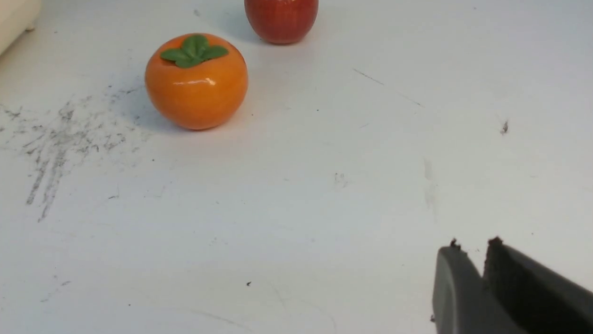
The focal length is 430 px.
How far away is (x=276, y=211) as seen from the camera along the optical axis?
0.964 ft

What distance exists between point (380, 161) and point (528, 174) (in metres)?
0.11

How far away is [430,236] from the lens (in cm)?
27.2

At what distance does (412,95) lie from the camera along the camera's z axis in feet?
1.29

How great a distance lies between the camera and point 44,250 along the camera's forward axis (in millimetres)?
276

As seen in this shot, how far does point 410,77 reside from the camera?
417 millimetres

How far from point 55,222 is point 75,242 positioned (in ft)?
0.09

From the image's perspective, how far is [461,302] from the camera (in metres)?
0.08

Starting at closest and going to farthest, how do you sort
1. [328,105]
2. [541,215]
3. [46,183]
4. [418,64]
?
[541,215], [46,183], [328,105], [418,64]

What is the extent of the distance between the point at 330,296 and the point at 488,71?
298 mm

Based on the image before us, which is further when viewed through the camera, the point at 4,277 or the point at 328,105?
the point at 328,105

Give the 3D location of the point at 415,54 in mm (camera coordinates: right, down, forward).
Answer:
(125, -118, 452)

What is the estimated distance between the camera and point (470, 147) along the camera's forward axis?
336 millimetres

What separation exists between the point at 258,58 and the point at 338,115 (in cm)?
13.1

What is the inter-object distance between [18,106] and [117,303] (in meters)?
0.26

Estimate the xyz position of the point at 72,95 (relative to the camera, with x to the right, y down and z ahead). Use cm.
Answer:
(-21.2, -6.8, 41.3)

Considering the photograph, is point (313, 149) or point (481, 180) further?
point (313, 149)

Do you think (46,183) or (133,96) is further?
(133,96)

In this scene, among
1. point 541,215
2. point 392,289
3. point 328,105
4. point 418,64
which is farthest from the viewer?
point 418,64

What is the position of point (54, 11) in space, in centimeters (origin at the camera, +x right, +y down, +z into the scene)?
(-31.1, -20.1, 56.4)

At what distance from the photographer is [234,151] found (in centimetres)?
34.3

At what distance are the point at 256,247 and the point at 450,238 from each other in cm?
12.3

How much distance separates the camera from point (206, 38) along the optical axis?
360 mm
